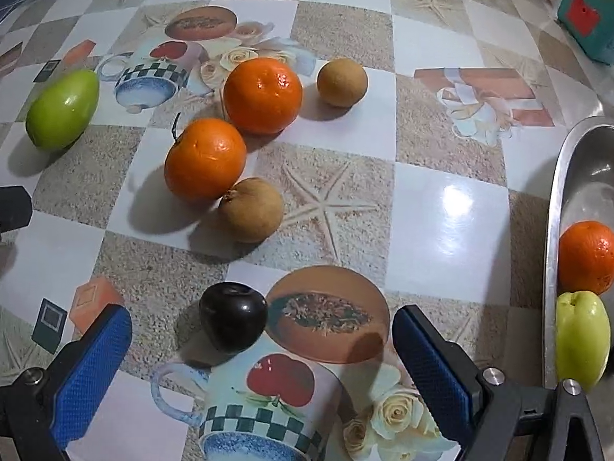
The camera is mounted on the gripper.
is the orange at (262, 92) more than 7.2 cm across Nope
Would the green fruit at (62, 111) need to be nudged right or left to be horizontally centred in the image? Right
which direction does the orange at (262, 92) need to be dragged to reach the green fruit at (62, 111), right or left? Left
